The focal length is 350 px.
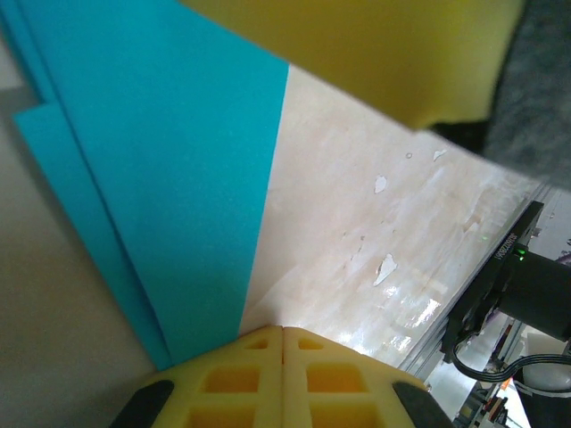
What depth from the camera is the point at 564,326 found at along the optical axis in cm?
27.9

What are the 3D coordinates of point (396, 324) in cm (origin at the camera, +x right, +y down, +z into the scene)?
(5.8, 5.3, 17.2)

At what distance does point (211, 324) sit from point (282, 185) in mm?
32

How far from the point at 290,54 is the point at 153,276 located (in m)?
0.04

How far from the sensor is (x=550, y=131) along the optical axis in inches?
0.99

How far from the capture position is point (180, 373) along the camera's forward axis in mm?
67

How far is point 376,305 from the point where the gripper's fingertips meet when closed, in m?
0.06

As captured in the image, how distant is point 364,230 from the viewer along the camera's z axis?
109mm

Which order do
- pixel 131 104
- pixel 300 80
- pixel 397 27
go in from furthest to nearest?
pixel 300 80
pixel 131 104
pixel 397 27

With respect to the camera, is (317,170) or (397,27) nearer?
(397,27)

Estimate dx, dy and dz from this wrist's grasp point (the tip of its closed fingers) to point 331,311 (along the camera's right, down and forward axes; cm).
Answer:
(1.6, -0.3, 2.0)

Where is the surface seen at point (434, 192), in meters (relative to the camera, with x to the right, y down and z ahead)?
(0.063, -0.010, 0.141)

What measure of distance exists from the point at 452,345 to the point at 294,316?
24.0cm

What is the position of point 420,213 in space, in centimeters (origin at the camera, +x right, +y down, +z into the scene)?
(5.6, -0.1, 13.9)

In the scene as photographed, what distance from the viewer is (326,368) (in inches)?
2.83

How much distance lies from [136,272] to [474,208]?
0.636 ft

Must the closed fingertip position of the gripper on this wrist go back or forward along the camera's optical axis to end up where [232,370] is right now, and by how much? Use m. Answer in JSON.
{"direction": "back", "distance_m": 0.022}

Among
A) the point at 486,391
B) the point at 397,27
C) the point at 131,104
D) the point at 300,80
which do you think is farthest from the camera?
the point at 486,391

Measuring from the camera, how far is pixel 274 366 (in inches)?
2.74

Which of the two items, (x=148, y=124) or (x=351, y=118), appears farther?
(x=351, y=118)

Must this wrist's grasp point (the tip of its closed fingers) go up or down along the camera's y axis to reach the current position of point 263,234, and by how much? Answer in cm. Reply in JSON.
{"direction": "up", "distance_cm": 3.1}

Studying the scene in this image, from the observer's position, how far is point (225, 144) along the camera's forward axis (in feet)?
0.19

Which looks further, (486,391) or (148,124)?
(486,391)

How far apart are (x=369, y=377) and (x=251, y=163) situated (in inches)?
1.81

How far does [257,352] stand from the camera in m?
0.08

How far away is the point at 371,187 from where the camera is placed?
102 mm
